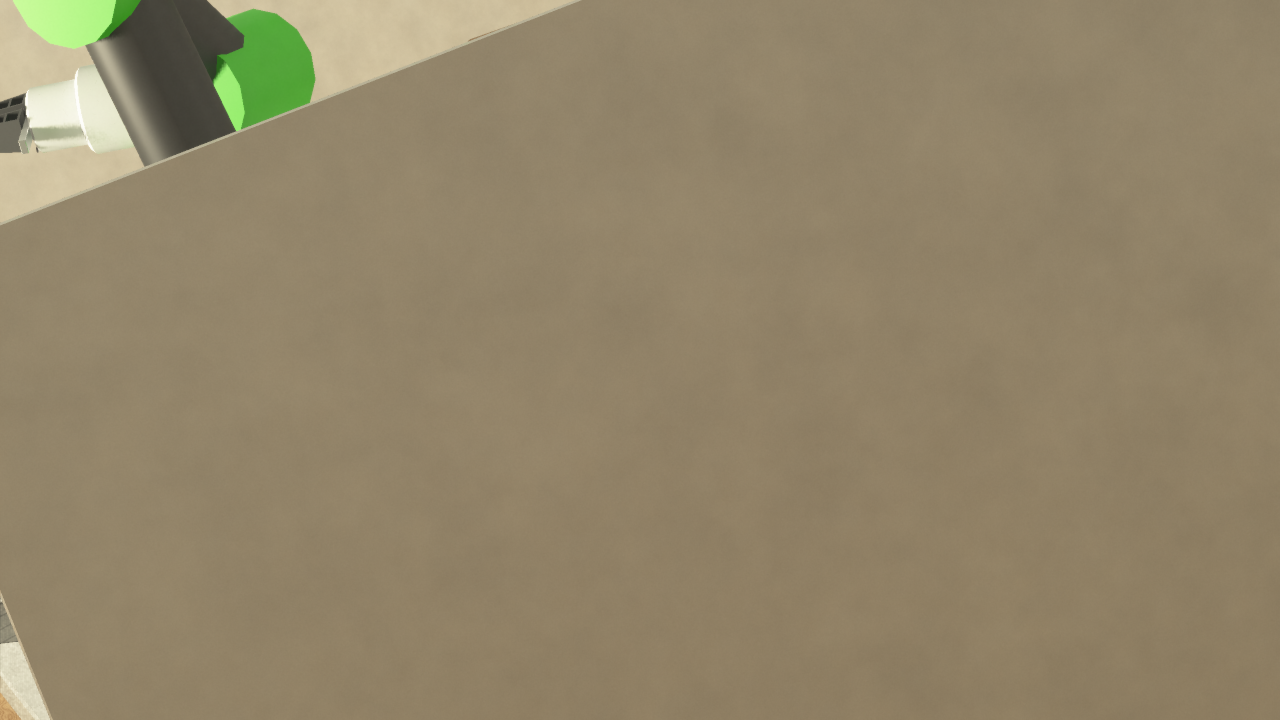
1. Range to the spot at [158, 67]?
2.71 meters
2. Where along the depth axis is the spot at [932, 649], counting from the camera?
1.96 meters
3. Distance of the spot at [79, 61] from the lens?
5.74 meters
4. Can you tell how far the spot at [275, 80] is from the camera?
2.85 meters
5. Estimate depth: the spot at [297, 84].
2.88 meters
